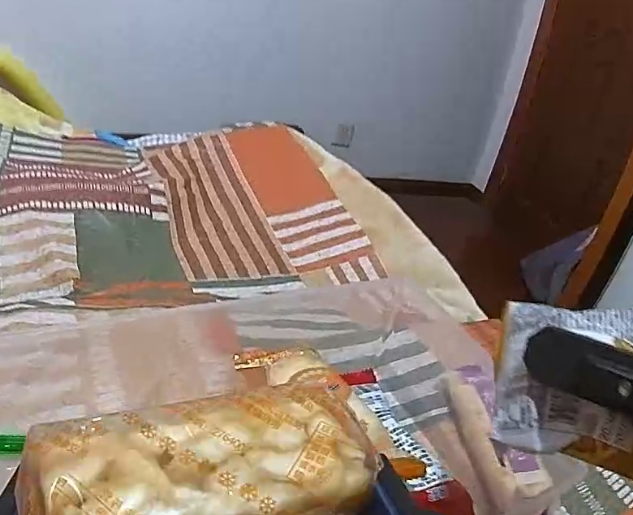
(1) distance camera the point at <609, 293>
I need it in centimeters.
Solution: 122.9
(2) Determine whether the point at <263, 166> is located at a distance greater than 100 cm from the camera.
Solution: no
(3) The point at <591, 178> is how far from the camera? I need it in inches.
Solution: 72.0
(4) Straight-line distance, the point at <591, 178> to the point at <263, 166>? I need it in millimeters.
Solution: 1696
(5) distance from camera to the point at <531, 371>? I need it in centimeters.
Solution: 15.1
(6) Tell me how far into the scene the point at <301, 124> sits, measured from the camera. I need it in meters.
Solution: 1.802
